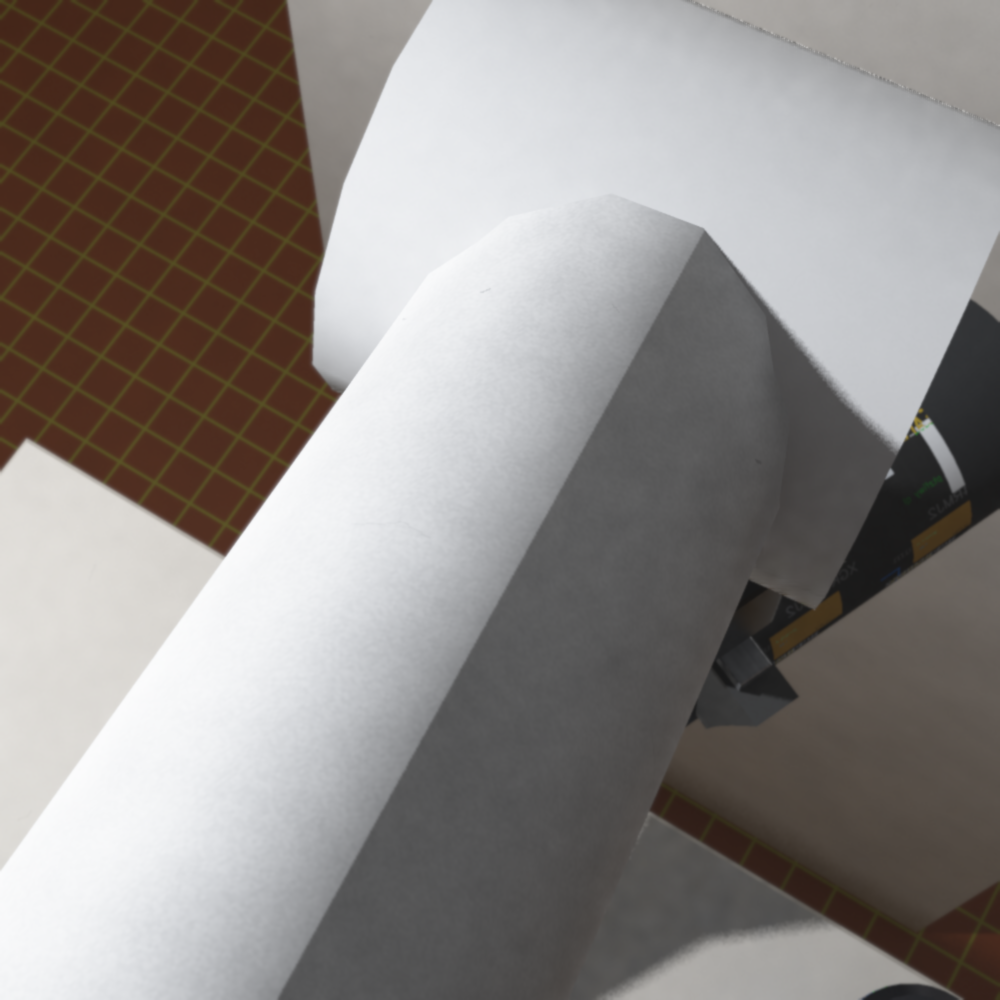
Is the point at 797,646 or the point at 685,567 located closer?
the point at 685,567

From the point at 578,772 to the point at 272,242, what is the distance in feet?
5.071

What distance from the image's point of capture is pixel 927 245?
29.8 centimetres

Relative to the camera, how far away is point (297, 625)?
9.37 inches

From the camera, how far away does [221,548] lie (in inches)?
63.99

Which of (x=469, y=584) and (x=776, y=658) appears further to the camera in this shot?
(x=776, y=658)

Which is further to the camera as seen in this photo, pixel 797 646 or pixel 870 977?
pixel 870 977

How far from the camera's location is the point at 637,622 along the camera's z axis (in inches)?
10.11

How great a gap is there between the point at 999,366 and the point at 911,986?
0.199 meters

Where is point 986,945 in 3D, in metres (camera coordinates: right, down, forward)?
(0.407, 0.373, 1.507)

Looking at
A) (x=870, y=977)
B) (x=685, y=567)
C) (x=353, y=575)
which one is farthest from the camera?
(x=870, y=977)

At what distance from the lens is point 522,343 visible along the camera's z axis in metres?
0.276

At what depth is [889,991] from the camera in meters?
0.555

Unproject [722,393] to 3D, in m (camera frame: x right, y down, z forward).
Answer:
(0.035, -0.017, 0.286)

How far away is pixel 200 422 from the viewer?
1.671 metres

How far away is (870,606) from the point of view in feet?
3.275

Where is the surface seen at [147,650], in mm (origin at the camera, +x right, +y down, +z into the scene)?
(-143, 61, 728)

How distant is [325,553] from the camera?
0.815ft

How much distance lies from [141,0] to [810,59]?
1638mm

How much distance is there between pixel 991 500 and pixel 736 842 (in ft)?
3.227

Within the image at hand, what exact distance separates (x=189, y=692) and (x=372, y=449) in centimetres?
5.0

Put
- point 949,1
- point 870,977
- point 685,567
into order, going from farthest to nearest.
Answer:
point 870,977 > point 949,1 > point 685,567

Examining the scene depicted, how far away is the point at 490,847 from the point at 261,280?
5.053 feet
